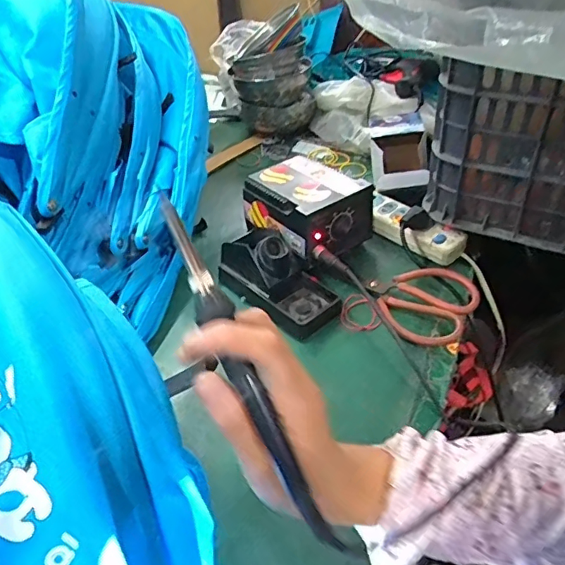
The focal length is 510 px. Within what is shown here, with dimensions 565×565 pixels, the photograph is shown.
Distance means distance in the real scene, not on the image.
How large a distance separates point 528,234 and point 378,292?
0.18 meters

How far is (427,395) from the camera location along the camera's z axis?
508mm

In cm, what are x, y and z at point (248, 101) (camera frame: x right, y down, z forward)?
(-5.5, -29.2, 82.6)

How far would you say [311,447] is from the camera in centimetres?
28.8

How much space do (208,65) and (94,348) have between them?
829 millimetres

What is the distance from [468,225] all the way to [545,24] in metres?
0.29

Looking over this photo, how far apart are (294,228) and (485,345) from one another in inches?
14.24

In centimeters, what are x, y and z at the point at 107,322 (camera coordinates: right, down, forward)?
(-13.4, 3.0, 39.1)

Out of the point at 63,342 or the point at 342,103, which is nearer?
the point at 63,342

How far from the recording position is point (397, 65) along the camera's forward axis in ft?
2.51

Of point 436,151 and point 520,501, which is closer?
point 520,501

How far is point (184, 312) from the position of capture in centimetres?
65.8

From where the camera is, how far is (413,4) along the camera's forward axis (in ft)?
1.48

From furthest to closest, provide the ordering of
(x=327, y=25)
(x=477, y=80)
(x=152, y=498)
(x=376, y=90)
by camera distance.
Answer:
(x=327, y=25), (x=376, y=90), (x=477, y=80), (x=152, y=498)

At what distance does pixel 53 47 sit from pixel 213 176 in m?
0.32

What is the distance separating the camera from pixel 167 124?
0.65 meters

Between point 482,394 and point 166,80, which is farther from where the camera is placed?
point 166,80

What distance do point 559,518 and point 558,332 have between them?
1.576 feet

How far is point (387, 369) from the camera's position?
0.54 meters

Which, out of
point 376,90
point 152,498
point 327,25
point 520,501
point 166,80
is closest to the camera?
point 152,498

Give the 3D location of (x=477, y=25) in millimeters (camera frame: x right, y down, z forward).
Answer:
(156, -207, 411)

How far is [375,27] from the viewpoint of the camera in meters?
0.48

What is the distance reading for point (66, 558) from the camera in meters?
0.25
